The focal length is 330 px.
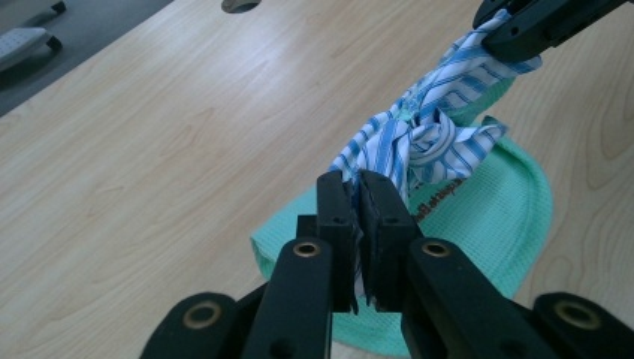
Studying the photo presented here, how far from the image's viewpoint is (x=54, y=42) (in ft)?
4.46

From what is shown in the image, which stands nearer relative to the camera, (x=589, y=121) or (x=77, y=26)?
(x=589, y=121)

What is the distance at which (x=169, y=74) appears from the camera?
1.061 feet

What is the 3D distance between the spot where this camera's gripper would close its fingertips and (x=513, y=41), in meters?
0.09

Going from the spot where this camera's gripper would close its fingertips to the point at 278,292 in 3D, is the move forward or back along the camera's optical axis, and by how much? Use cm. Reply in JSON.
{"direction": "back", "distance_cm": 5.7}

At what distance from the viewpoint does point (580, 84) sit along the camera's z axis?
0.812 ft

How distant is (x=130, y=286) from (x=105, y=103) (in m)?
0.19

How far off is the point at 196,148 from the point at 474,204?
213 mm

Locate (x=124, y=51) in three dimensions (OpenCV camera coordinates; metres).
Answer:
(-0.212, -0.141, 0.354)

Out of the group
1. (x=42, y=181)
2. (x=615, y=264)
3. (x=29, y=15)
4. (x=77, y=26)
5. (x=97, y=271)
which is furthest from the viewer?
(x=77, y=26)

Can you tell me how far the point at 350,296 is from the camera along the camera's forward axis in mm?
78

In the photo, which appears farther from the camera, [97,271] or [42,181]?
[42,181]

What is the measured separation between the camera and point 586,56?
0.857 feet

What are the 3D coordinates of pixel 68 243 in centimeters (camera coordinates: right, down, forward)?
(-18.3, 4.7, 23.7)

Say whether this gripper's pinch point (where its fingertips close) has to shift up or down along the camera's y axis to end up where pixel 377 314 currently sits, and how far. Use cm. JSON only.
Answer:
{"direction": "down", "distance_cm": 6.8}

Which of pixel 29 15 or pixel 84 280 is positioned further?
pixel 29 15

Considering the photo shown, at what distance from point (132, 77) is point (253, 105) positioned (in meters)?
0.14

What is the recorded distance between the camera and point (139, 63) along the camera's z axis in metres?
0.34

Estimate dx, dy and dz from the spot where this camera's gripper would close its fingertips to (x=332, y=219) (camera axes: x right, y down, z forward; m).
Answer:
(-0.006, 0.002, -0.036)

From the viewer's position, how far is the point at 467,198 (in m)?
0.21

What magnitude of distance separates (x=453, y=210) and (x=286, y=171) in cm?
11.9

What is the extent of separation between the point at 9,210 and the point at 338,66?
0.30m

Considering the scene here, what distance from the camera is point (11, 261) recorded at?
0.24m

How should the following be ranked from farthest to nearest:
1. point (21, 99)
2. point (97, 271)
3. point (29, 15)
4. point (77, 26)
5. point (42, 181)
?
point (77, 26) → point (21, 99) → point (29, 15) → point (42, 181) → point (97, 271)

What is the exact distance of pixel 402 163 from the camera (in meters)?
0.09

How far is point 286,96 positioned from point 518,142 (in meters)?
0.18

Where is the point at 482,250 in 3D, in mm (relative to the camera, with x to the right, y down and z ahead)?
(98, 42, 192)
